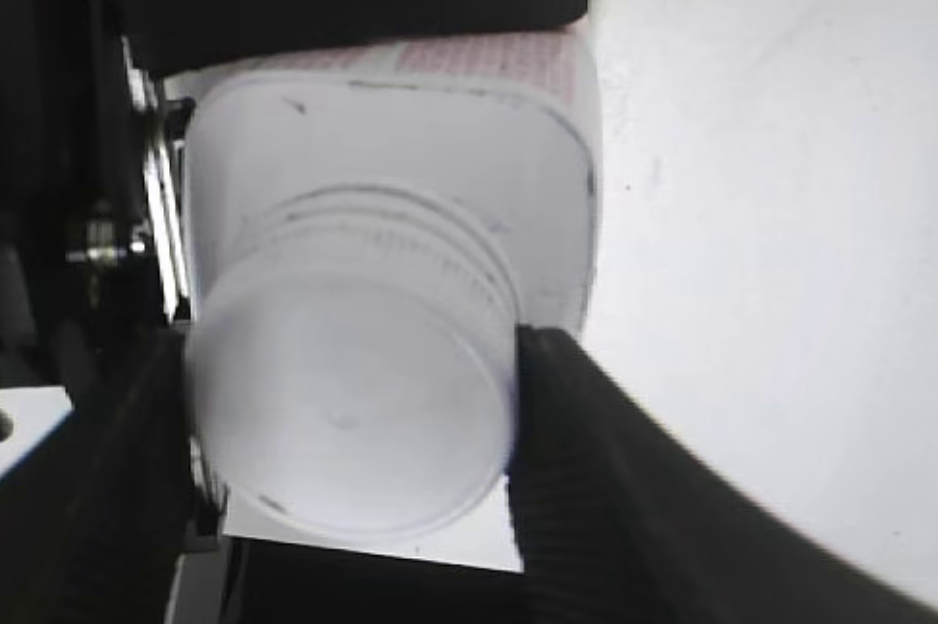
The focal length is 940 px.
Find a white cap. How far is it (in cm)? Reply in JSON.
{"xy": [351, 349], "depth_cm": 10.0}
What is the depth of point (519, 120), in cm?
11.5
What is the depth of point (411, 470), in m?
0.105
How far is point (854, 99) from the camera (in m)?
0.202
